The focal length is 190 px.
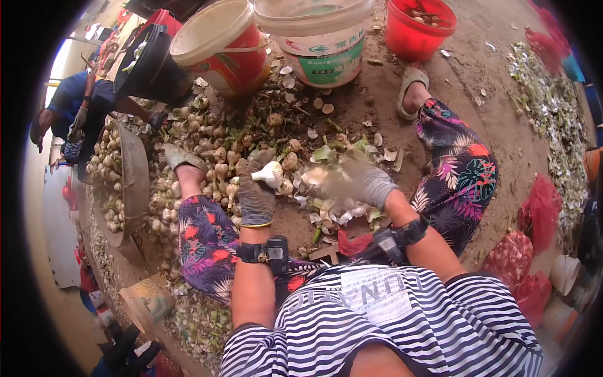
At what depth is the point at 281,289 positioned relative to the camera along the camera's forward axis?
423 mm

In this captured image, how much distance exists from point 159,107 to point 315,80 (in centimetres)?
97.3

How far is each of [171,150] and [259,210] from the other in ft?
1.822

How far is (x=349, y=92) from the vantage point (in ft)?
2.083

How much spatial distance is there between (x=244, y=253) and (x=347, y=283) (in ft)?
0.620

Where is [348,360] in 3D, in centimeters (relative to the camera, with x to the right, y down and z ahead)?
(2.9, 16.3, 13.5)

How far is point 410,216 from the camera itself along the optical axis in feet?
1.024

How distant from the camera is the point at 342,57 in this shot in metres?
0.446

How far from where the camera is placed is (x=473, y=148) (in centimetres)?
27.2

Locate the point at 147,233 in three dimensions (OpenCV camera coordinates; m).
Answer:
(-1.128, 0.254, 0.870)

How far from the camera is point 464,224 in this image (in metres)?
0.280

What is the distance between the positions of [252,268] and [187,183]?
0.461 metres

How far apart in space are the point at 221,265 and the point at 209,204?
235 millimetres

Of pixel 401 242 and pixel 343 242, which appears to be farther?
pixel 343 242

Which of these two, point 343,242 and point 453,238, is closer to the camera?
point 453,238

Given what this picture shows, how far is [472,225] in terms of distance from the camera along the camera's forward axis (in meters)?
0.277

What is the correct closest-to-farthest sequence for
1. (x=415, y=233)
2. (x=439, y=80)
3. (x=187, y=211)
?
(x=415, y=233) < (x=187, y=211) < (x=439, y=80)

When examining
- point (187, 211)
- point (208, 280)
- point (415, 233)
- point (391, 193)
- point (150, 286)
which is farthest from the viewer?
point (150, 286)

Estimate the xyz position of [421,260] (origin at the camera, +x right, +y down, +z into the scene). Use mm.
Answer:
(185, 119, 299)

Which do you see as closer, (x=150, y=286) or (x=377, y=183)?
(x=377, y=183)

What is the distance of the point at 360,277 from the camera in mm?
291

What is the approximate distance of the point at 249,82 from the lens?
600 mm

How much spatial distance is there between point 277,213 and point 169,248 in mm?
671
